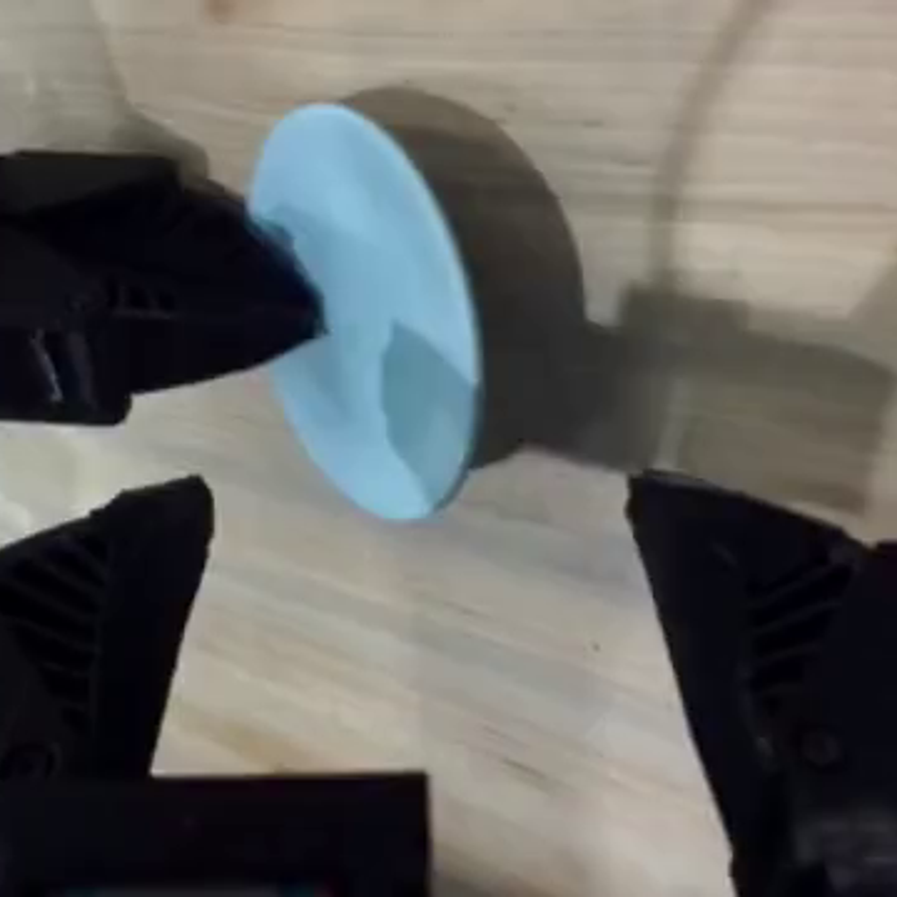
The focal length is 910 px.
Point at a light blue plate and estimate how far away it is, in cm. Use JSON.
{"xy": [379, 384], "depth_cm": 25.1}
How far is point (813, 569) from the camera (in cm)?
14.7
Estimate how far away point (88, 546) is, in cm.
16.1
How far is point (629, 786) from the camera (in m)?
0.300
